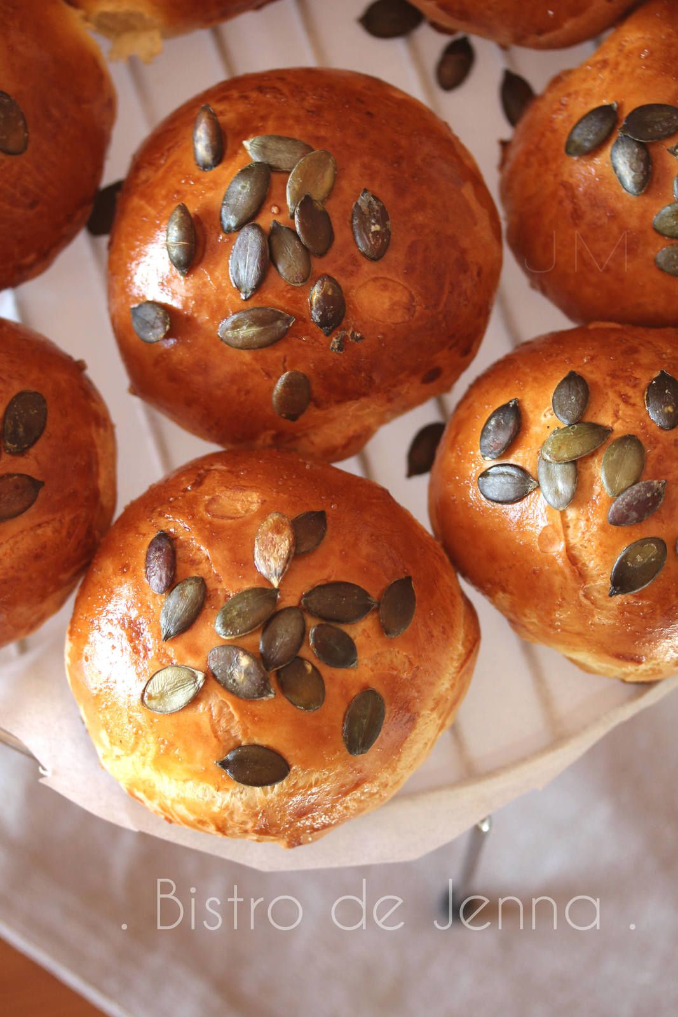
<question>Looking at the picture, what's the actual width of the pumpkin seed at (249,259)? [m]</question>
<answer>Approximately 0.007 m.</answer>
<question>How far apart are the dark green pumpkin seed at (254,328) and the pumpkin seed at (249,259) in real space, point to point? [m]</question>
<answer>I get 0.012 m.</answer>
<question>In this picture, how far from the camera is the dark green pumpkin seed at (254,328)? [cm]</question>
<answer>That's 24.6 cm.</answer>
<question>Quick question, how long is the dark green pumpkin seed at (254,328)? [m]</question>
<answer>I'd put the dark green pumpkin seed at (254,328) at 0.014 m.</answer>
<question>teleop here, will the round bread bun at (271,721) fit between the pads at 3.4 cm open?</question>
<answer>no</answer>
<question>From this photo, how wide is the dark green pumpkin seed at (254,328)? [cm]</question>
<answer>Roughly 0.8 cm.</answer>
